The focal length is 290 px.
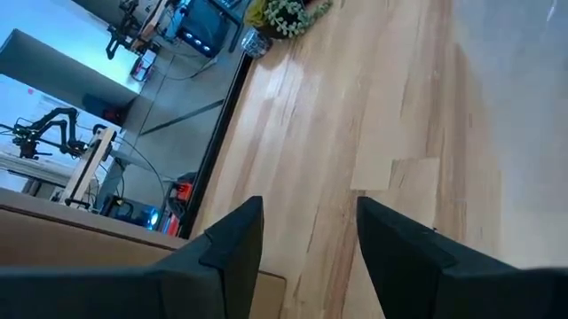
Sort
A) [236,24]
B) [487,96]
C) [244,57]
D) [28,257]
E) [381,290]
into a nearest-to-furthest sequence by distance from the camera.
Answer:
[381,290], [28,257], [487,96], [244,57], [236,24]

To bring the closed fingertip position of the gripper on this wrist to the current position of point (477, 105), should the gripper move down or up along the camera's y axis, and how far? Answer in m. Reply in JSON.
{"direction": "up", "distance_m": 0.069}

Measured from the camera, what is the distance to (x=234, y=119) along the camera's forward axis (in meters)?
0.56

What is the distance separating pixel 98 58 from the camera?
3.51 meters

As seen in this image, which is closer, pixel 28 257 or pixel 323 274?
pixel 28 257

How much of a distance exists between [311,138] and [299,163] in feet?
0.12

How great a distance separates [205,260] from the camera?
6.1cm

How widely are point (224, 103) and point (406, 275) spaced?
56.1 centimetres

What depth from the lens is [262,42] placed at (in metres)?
0.55

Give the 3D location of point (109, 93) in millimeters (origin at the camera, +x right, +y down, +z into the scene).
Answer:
(-2300, -901, 3712)

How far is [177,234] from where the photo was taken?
1.640 ft

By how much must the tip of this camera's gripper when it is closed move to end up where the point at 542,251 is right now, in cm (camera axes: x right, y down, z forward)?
(15.2, 3.7, 7.0)

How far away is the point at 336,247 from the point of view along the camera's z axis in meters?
0.28

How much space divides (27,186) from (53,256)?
3.51 m

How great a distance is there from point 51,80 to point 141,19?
182.9 centimetres

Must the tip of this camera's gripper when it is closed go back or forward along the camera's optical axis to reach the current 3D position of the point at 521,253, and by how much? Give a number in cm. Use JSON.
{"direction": "forward", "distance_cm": 7.7}

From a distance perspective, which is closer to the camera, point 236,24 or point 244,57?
point 244,57

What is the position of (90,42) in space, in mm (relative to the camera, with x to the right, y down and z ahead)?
(-2350, -1452, 3422)

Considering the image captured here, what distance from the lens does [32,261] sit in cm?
18.2

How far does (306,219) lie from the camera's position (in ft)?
1.07

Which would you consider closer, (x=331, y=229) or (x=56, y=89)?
(x=331, y=229)

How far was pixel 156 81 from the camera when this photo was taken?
3.77m

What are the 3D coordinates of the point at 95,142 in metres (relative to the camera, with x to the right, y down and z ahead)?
(-1.238, -0.132, 1.848)

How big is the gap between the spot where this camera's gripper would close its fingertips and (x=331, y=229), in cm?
19.8

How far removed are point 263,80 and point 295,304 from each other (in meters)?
0.40

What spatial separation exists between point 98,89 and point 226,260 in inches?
173.41

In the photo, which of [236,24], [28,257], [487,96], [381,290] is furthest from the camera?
[236,24]
